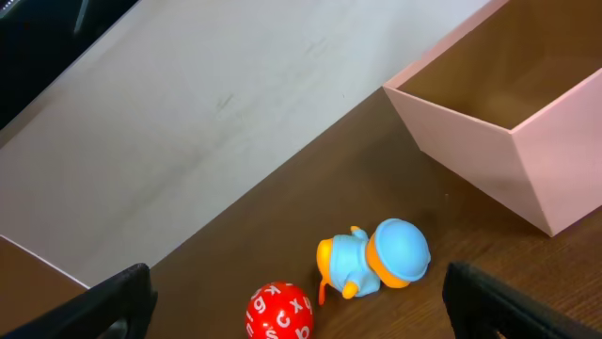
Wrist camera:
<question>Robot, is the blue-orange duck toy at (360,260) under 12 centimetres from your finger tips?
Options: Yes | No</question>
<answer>No</answer>
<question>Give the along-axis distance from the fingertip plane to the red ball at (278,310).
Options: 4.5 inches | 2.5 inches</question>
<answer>4.5 inches</answer>
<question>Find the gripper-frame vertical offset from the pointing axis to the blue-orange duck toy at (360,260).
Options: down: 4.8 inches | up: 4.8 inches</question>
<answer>down: 4.8 inches</answer>
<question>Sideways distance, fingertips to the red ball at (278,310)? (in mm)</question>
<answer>left: 19 millimetres</answer>
